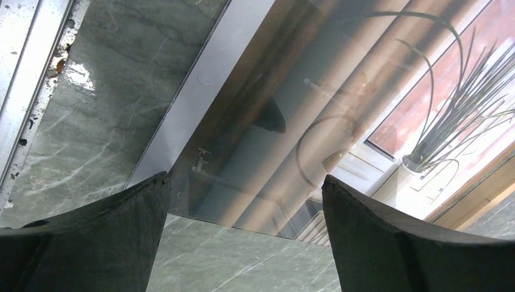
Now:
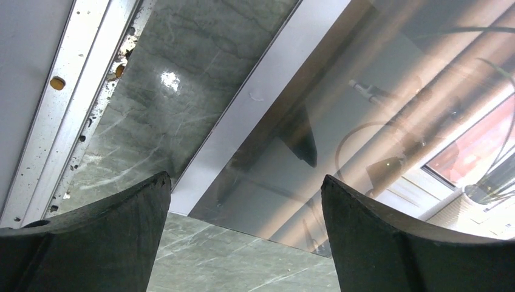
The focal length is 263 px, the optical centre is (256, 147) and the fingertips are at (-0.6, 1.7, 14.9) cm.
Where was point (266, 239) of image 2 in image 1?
[231, 226]
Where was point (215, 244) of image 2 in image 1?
[180, 240]
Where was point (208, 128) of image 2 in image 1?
[160, 118]
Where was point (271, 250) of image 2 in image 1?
[237, 240]
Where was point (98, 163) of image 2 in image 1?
[44, 164]
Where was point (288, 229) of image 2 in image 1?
[250, 213]
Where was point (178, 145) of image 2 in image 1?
[131, 138]
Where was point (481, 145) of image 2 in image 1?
[410, 117]
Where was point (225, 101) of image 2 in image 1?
[175, 89]
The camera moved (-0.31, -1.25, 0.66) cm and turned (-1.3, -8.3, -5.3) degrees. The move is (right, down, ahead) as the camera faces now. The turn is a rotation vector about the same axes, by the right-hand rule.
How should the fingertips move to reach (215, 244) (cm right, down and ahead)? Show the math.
In image 1: (180, 240)
Lens distortion: small
With the camera's turn undone = (180, 240) rotated by (1.3, 8.3, 5.3) degrees = (213, 225)
Disparity in y = 225 - 244 = -19 px
Pixels from centre = 225 - 147 = 78 px
Depth = (focal length * move down - pixels from centre * move ahead) / disparity = (263 * (-1.25) - 78 * 0.66) / (-19) = (-328.75 - 51.48) / (-19) = -380.23 / (-19) = 20.0 cm
Right of the camera = (x - centre x) * depth / focal length = (215 - 256) * 20.0 / 263 = -3.1 cm
Down from the camera = (y - centre y) * depth / focal length = (244 - 147) * 20.0 / 263 = 7.4 cm
From the fingertips = (right, down, depth) - fingertips = (-3.1, 7.4, 20.0) - (-0.6, 1.7, 14.9) = (-2.5, 5.7, 5.1) cm
Is that point where the fingertips would close? no
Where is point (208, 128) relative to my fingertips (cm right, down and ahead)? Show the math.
In image 1: (160, 118)
Lens distortion: small
With the camera's turn undone = (160, 118) rotated by (1.3, 8.3, 5.3) degrees = (204, 107)
Disparity in y = 107 - 128 = -21 px
Pixels from centre = 107 - 147 = -40 px
Depth = (focal length * move down - pixels from centre * move ahead) / disparity = (263 * (-1.25) - (-40) * 0.66) / (-21) = (-328.75 - (-26.4)) / (-21) = -302.35 / (-21) = 14.4 cm
Right of the camera = (x - centre x) * depth / focal length = (208 - 256) * 14.4 / 263 = -2.6 cm
Down from the camera = (y - centre y) * depth / focal length = (128 - 147) * 14.4 / 263 = -1.0 cm
From the fingertips = (right, down, depth) - fingertips = (-2.6, -1.0, 14.4) - (-0.6, 1.7, 14.9) = (-2.0, -2.7, -0.5) cm
Is that point where the fingertips would close? no
